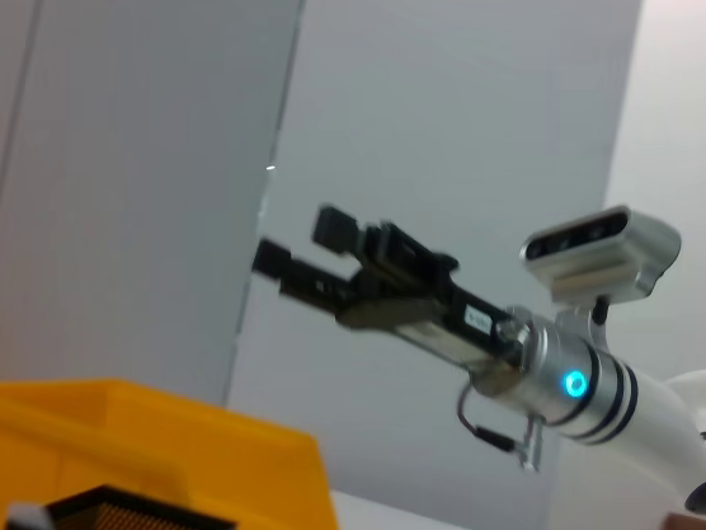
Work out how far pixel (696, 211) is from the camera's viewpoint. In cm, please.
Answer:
257.3 centimeters
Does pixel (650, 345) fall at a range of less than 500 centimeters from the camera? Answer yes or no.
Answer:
Yes
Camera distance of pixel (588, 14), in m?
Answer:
0.927 meters
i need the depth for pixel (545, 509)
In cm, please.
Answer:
90.4 centimeters
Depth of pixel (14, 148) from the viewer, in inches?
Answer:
22.4 inches
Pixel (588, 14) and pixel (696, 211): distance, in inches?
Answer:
73.0 inches
